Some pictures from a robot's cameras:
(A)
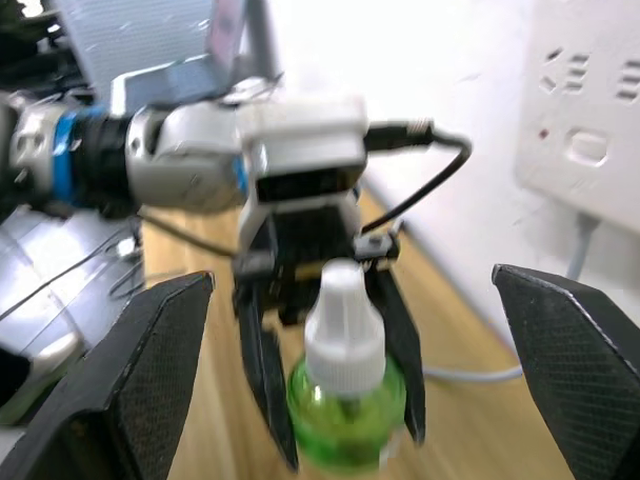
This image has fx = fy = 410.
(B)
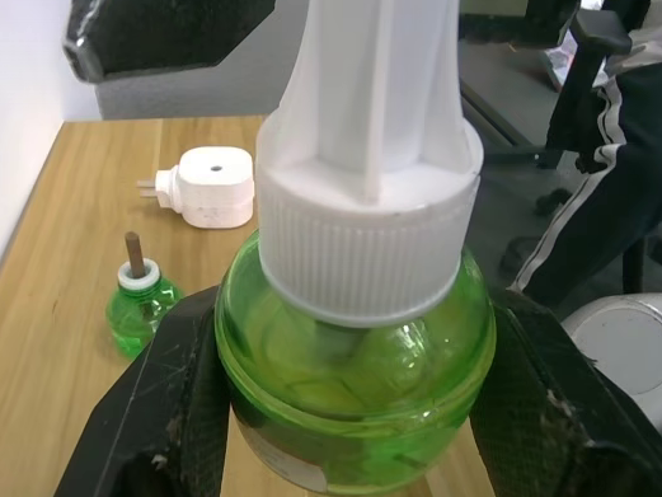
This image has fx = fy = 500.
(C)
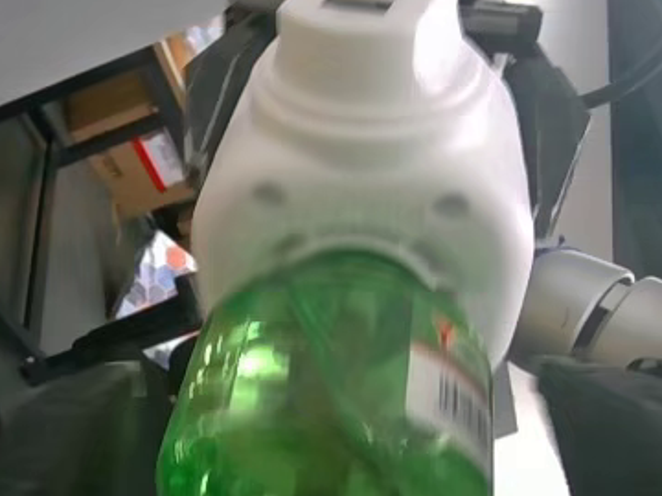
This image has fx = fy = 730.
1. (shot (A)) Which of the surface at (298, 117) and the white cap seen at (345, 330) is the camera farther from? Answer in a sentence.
In terms of distance to the camera, between the surface at (298, 117) and the white cap seen at (345, 330) the larger belongs to the surface at (298, 117).
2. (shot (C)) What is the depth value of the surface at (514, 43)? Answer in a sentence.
Judging by eye, the surface at (514, 43) is 172 millimeters from the camera.
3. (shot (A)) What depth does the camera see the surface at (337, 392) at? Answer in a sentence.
The estimated depth of the surface at (337, 392) from the camera is 130 millimeters.
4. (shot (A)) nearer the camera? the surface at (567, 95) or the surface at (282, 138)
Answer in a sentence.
Of the surface at (567, 95) and the surface at (282, 138), the lower depth value goes to the surface at (282, 138).
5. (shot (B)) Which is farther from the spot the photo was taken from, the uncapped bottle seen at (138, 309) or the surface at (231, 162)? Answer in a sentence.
Checking the uncapped bottle seen at (138, 309) against the surface at (231, 162), the farther from the camera turns out to be the surface at (231, 162).
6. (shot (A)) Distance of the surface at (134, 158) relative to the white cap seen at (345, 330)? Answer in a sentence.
As the crow flies, the white cap seen at (345, 330) to the surface at (134, 158) is 178 millimeters.
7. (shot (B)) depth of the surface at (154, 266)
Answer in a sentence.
From where the picture was taken, the surface at (154, 266) is about 251 millimeters away.
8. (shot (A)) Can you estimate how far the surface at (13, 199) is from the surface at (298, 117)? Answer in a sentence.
Between the surface at (298, 117) and the surface at (13, 199), the distance is 193 millimeters.
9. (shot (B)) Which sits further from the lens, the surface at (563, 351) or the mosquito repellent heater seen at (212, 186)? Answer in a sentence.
Between the mosquito repellent heater seen at (212, 186) and the surface at (563, 351), the greater distance from the camera belongs to the mosquito repellent heater seen at (212, 186).
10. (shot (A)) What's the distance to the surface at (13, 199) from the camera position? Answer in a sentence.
Looking through the camera, the surface at (13, 199) is about 233 millimeters away.
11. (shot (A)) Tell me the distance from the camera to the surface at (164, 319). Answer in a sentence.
The distance between the lens and the surface at (164, 319) is 75 millimeters.
